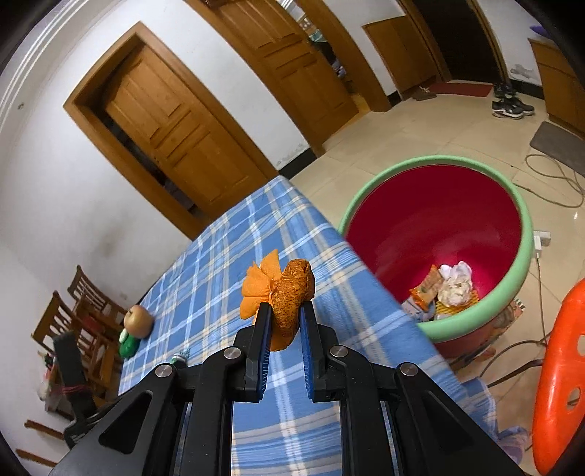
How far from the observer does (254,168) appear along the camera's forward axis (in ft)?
6.479

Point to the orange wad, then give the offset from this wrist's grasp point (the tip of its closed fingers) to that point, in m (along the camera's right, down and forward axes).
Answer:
[289,297], offset (0.000, -0.012, -0.014)

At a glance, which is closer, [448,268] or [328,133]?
[448,268]

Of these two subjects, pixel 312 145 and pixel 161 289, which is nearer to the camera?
pixel 161 289

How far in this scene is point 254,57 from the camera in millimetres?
1288

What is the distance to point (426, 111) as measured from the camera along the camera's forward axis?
135.2 centimetres

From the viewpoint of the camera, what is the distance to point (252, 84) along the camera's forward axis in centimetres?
139.7

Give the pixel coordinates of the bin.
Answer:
(527,234)

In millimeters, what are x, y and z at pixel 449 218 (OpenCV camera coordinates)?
(260, -52, 291)

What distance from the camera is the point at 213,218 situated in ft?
7.693

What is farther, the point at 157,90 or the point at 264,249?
the point at 157,90

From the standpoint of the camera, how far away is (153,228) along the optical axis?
1771 mm

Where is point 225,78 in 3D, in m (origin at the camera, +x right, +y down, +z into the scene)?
(-0.477, -1.310, 1.313)

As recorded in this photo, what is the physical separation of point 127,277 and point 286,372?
2.417m

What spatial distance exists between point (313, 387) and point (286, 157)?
1.937 metres

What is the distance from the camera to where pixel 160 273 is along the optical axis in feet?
6.626

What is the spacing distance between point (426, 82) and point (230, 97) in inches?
81.63

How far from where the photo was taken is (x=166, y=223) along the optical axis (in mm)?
1792

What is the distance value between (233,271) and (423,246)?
33.4 centimetres
